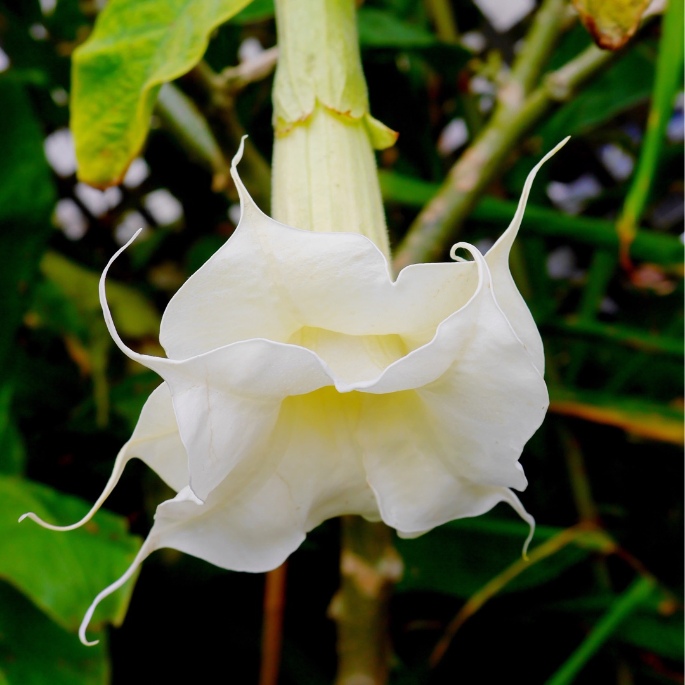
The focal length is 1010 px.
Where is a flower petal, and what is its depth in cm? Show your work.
Location: (305, 289)
Edge pixels: (173, 297), (474, 283)
Size in pixels = √((474 − 173)² + (297 − 283)²) = 301 px
Physical size ≈ 8.9 cm
Depth = focal length × physical size ÷ size in pixels = 1010 × 8.9 ÷ 301 = 29.9 cm
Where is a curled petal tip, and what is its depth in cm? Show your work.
Location: (44, 522)
Edge pixels: (19, 515), (79, 524)
Size in pixels = √((79 − 19)² + (524 − 515)²) = 61 px
Physical size ≈ 1.9 cm
Depth = focal length × physical size ÷ size in pixels = 1010 × 1.9 ÷ 61 = 31.5 cm
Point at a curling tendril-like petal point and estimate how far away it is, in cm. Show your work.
Location: (111, 590)
Edge pixels: (78, 638), (150, 540)
Size in pixels = √((150 − 78)² + (638 − 540)²) = 122 px
Physical size ≈ 3.8 cm
Depth = focal length × physical size ÷ size in pixels = 1010 × 3.8 ÷ 122 = 31.5 cm
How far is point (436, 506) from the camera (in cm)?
33.4
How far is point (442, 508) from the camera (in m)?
0.335
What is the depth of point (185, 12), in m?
0.384
